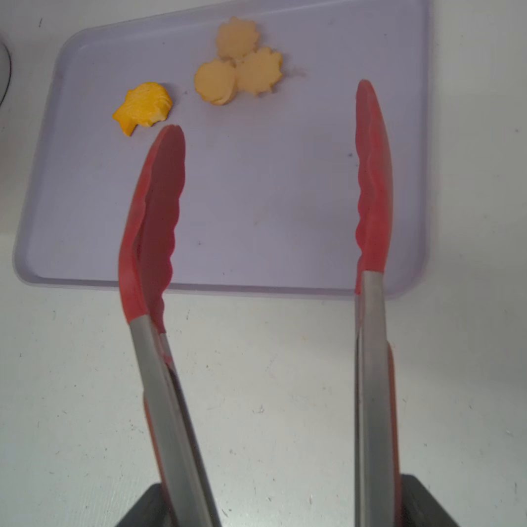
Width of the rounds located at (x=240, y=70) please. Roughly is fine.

Roughly 4 cm

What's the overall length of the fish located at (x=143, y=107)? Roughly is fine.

Roughly 6 cm

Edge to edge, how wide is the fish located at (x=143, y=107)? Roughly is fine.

Roughly 4 cm

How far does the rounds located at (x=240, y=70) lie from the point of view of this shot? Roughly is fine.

Roughly 30 cm

